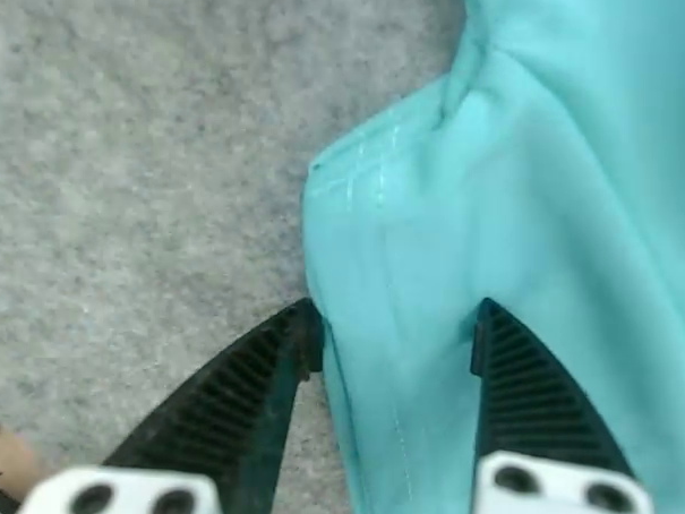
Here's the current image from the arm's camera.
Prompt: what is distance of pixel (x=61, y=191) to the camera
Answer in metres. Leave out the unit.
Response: 0.105

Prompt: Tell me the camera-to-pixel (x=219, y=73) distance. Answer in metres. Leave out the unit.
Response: 0.094

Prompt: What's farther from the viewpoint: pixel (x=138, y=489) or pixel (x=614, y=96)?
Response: pixel (x=614, y=96)

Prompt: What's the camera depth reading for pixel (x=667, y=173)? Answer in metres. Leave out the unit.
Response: 0.105

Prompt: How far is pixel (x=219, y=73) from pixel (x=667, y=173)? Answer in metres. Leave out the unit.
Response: 0.091

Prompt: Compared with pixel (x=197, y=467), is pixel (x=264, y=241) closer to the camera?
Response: No.

